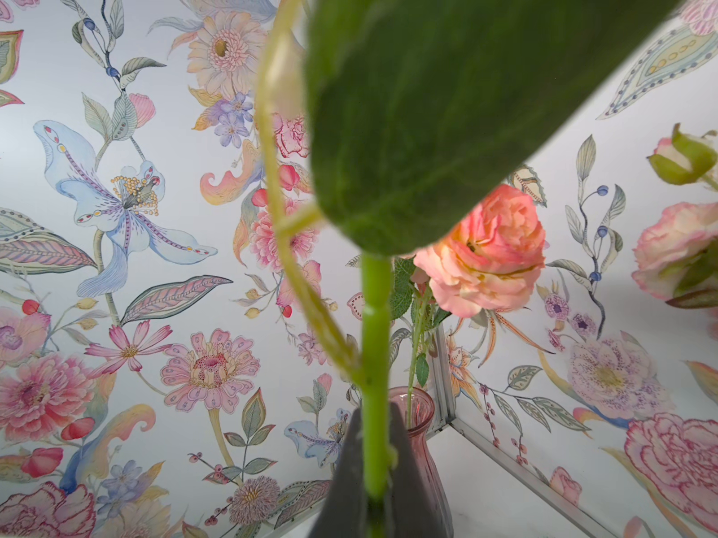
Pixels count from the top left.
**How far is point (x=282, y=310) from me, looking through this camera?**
About 22.7 inches

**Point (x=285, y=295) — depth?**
About 22.7 inches

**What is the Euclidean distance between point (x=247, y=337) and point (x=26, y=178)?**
About 14.4 inches

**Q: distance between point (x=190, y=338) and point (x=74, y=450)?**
About 8.2 inches

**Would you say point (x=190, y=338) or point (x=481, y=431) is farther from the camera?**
Point (x=481, y=431)

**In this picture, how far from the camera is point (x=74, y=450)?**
About 18.8 inches

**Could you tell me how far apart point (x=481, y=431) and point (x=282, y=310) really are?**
About 19.5 inches

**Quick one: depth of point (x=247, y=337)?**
About 22.1 inches

